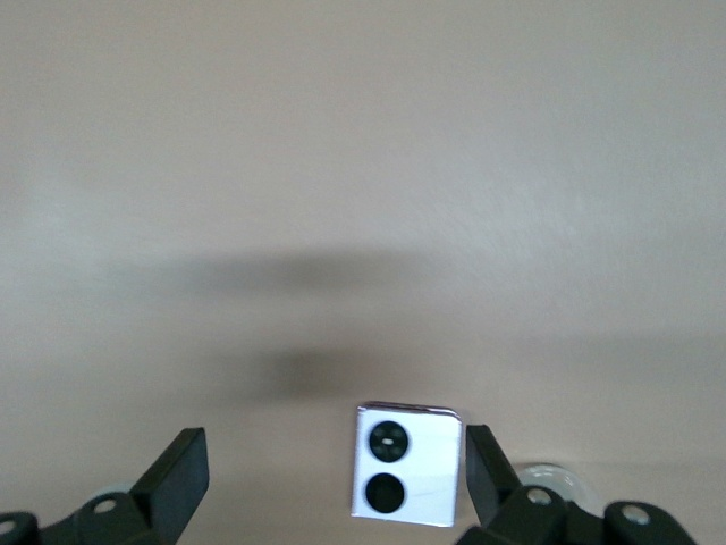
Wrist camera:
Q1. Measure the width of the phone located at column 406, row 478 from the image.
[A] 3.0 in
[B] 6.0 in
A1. A

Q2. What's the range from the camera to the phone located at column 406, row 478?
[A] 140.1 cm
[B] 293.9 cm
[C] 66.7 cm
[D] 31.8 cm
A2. D

